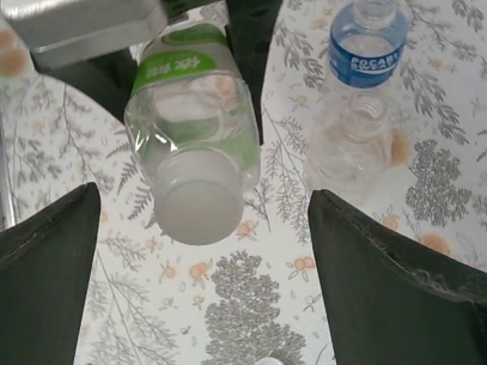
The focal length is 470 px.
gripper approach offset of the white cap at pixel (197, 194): 0.9 cm.
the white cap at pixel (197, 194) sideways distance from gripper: 0.2 cm to the left.
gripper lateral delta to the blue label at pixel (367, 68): 13.0 cm to the right.
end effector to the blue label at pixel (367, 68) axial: 21.2 cm.
